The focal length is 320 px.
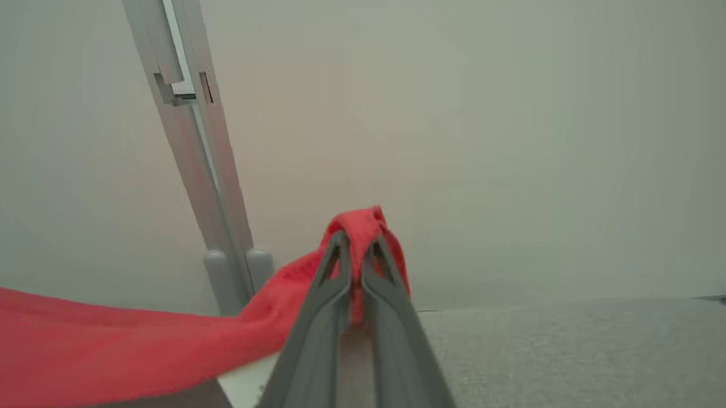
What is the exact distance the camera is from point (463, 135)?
0.430m

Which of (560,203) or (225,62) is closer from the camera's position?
(225,62)

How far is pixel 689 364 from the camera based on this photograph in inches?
9.09

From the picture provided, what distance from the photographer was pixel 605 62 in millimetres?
400

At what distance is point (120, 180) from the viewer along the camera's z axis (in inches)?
16.63

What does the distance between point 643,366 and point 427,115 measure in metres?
0.318

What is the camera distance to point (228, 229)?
0.477 meters

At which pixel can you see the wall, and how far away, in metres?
[512,144], 0.442 metres

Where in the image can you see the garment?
(62, 356)

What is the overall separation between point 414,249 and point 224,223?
299 millimetres

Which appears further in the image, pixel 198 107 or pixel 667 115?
pixel 667 115

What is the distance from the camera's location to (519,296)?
582 millimetres

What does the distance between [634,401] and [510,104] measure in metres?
0.331

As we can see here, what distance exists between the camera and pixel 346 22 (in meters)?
0.358

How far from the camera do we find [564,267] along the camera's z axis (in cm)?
55.5

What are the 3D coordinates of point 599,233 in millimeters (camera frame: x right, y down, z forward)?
(378, 47, 524)

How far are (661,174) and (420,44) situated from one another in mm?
410

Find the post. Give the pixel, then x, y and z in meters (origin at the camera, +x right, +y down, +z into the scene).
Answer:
(190, 144), at (-0.226, -0.079, 0.408)

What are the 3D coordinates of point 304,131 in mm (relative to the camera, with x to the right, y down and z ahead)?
(-76, -94, 412)
